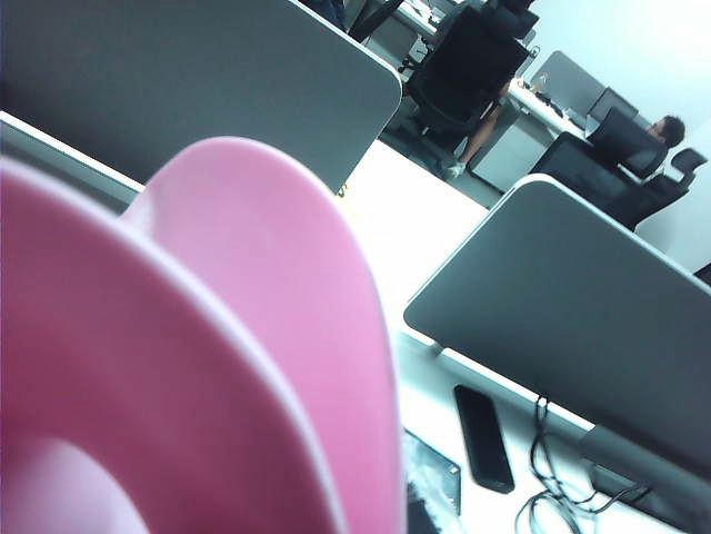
the black phone seen at (484,437) depth: 0.8m
the spot at pixel (438,50)/the spot at pixel (196,105) closer to camera: the spot at pixel (196,105)
camera range to the spot at pixel (618,27): 3.6m
the spot at pixel (344,132) camera range: 0.6m
the spot at pixel (422,73) camera range: 3.3m
